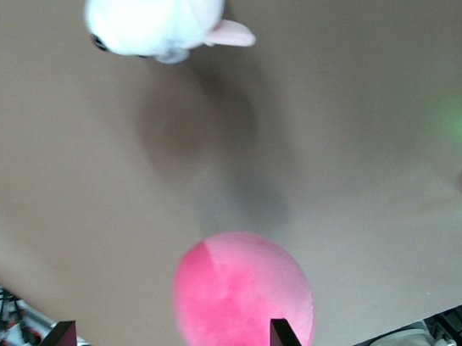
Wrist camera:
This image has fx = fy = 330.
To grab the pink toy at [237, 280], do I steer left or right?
right
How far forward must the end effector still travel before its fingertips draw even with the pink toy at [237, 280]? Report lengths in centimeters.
Roughly 16 cm.
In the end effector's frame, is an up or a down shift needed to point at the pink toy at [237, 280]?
Down.
